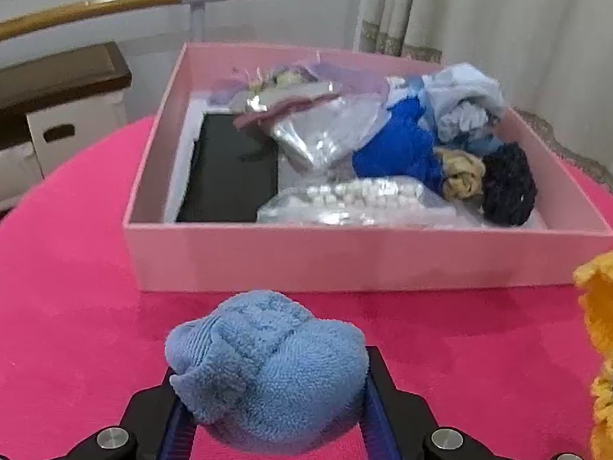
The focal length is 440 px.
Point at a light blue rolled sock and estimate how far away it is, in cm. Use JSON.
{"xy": [268, 380], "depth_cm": 9.3}
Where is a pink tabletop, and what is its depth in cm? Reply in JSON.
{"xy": [54, 318], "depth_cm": 21.9}
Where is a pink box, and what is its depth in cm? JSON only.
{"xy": [365, 259], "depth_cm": 21.6}
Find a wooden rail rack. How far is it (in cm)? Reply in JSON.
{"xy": [137, 0], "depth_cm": 95.9}
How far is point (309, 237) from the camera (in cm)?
20.4
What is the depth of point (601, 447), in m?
0.116
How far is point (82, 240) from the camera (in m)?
0.262
